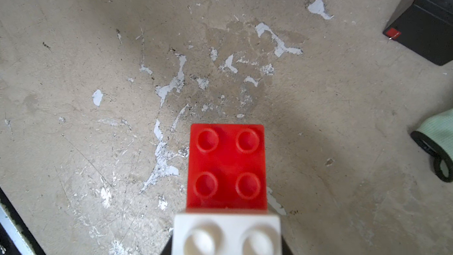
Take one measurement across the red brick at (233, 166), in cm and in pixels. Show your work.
Real size ≈ 3.1 cm
Edge pixels: (188, 166), (265, 167)
Size in the image = √((265 − 188)² + (167 − 166)²) = 77 px
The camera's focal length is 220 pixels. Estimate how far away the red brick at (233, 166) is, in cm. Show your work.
Distance from the camera = focal length × real size / size in the image = 220 × 3.1 / 77 = 8.9 cm
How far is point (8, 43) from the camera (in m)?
0.264
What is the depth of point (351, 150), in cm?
22.7
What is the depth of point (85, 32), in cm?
26.5
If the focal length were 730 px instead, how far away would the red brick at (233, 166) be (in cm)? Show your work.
Distance from the camera = focal length × real size / size in the image = 730 × 3.1 / 77 = 29.4 cm
